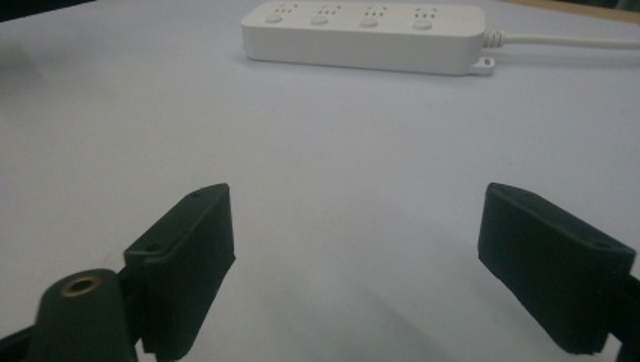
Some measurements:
(1) What distance is the surface at 328,334 from the camera at?
Solution: Approx. 12 centimetres
(2) Which sits further from the lens, the surface at 49,205 or the surface at 458,341?
Solution: The surface at 49,205
(3) How far away does the surface at 612,141 sit from the point where this was shot?
Solution: Approx. 19 centimetres
(4) Depth of the surface at 480,294 minus depth of the surface at 172,264?
Solution: Approx. 7 centimetres
(5) what depth is the surface at 286,121 at
Solution: Approx. 23 centimetres
(6) how far apart the surface at 172,264 and the surface at 49,205
Solution: Approx. 17 centimetres
